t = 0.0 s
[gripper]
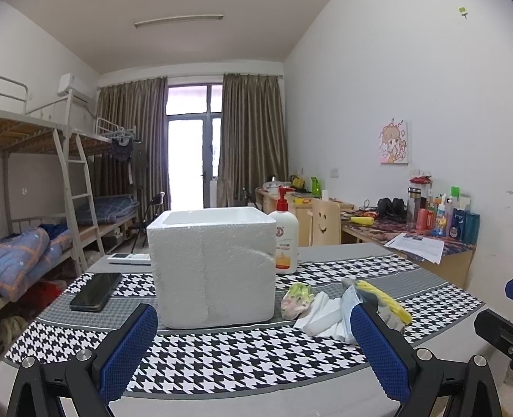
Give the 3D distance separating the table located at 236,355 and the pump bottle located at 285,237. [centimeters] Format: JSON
{"result_cm": 29.7}
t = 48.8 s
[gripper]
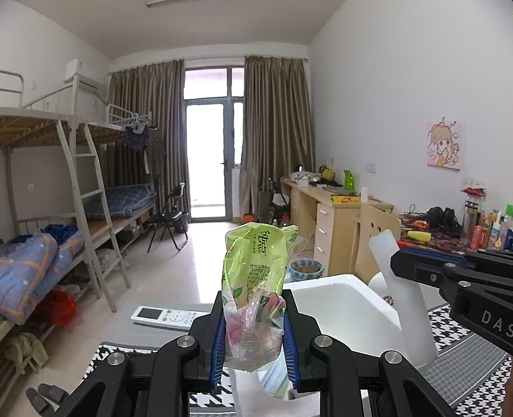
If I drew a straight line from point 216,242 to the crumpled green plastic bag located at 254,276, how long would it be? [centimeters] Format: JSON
{"result_cm": 288.3}
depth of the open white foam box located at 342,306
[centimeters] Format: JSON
{"result_cm": 26.2}
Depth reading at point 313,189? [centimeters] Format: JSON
{"result_cm": 242.5}
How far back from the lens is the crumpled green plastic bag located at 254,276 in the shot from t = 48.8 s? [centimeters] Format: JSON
{"result_cm": 10.5}
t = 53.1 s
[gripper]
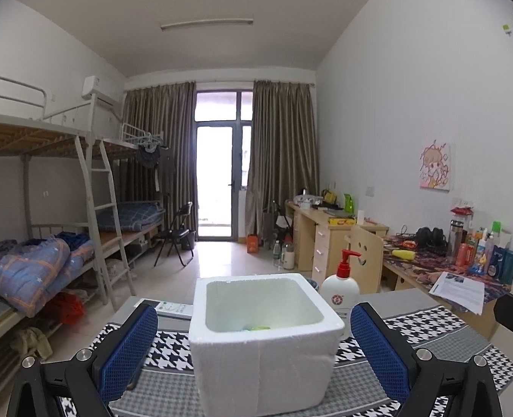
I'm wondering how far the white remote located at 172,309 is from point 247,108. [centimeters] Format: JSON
{"result_cm": 382.6}
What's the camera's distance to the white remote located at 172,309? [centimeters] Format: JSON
{"result_cm": 50.1}
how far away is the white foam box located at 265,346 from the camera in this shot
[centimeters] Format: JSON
{"result_cm": 20.9}
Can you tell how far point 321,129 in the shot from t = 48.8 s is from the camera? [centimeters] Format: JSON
{"result_cm": 326.2}
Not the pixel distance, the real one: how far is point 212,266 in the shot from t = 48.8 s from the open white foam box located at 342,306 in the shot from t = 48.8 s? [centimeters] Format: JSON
{"result_cm": 212.6}
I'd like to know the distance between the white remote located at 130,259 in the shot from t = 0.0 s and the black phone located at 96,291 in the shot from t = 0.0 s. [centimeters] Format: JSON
{"result_cm": 18.4}
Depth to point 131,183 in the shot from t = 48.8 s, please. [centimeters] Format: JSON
{"result_cm": 340.1}
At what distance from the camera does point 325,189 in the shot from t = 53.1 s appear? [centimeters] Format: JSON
{"result_cm": 340.8}
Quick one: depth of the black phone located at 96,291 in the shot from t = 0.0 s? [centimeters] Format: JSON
{"result_cm": 38.2}
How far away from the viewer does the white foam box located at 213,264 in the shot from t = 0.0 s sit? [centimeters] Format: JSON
{"result_cm": 30.6}
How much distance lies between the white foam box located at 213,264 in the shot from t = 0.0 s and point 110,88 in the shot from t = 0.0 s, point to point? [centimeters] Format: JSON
{"result_cm": 454.1}
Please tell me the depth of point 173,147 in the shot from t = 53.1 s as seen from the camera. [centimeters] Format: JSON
{"result_cm": 357.5}
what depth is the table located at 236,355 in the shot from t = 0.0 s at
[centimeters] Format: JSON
{"result_cm": 26.2}
